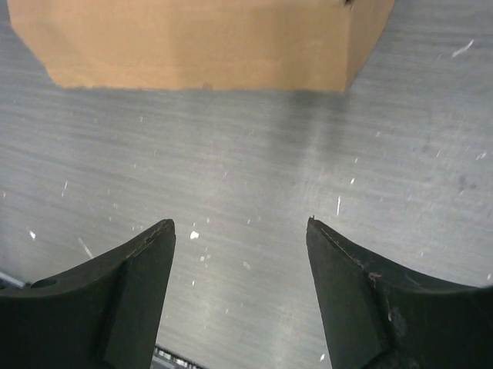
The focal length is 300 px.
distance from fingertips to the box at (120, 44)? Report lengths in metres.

0.163

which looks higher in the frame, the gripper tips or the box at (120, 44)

the box at (120, 44)

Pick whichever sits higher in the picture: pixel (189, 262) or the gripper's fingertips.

the gripper's fingertips

